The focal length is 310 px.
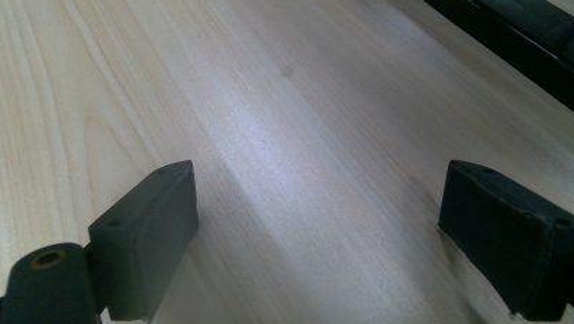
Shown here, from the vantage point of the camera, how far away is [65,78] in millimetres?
137

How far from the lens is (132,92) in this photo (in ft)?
0.433

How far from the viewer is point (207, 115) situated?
0.125 meters

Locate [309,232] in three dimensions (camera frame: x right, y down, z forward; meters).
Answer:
(0.008, 0.023, 0.101)

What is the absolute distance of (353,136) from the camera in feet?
0.389

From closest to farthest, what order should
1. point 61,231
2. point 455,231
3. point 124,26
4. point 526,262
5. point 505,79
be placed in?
point 526,262 → point 455,231 → point 61,231 → point 505,79 → point 124,26

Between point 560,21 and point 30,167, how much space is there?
0.723 feet

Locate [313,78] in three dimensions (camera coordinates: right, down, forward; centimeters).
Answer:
(1.2, -3.6, 13.3)

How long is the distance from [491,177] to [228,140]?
86 millimetres

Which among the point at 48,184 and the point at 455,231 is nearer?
the point at 455,231

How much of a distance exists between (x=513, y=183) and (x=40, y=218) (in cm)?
14.3

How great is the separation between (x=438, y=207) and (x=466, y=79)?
0.205ft

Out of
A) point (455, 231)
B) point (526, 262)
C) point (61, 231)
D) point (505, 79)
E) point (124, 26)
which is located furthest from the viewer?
point (124, 26)

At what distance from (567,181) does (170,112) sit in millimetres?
151

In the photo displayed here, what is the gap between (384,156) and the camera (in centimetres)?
11.4

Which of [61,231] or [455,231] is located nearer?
[455,231]

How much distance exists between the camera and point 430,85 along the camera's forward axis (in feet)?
0.424

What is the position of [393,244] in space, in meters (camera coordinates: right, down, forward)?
(0.034, 0.027, 0.099)

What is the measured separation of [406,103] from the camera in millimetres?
125

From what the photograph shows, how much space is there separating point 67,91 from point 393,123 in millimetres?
138

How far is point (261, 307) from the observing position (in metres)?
0.091

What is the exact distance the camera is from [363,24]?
0.148 meters

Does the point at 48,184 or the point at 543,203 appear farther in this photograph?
the point at 48,184
